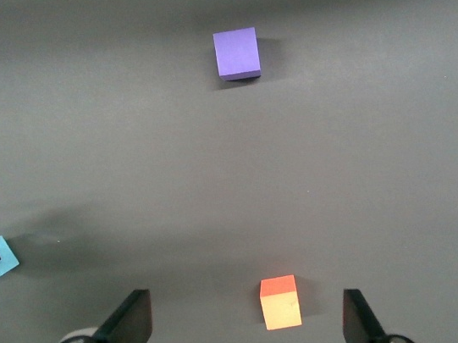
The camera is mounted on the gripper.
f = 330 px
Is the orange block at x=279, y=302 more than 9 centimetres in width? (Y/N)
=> N.
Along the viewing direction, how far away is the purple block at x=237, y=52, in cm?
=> 47.4
